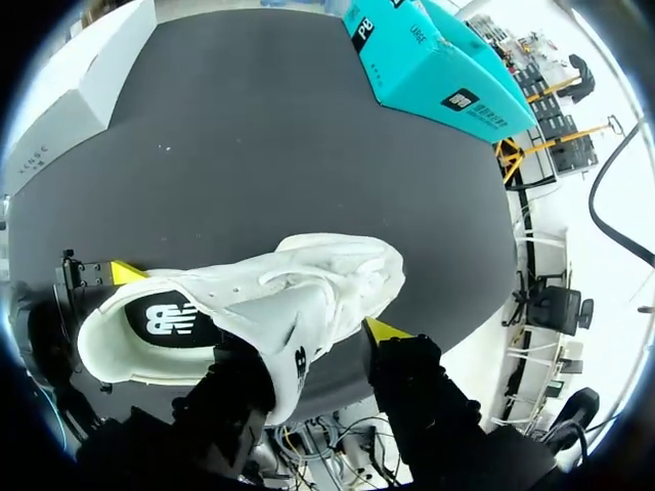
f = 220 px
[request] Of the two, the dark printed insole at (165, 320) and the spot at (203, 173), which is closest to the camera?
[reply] the dark printed insole at (165, 320)
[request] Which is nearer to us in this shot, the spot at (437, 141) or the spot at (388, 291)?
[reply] the spot at (388, 291)
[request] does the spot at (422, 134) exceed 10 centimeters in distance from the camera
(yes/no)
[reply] yes
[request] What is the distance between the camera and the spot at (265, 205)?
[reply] 21.5 centimeters
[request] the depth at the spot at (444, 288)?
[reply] 29.4 centimeters
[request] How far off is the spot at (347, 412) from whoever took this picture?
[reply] 72.4 centimeters
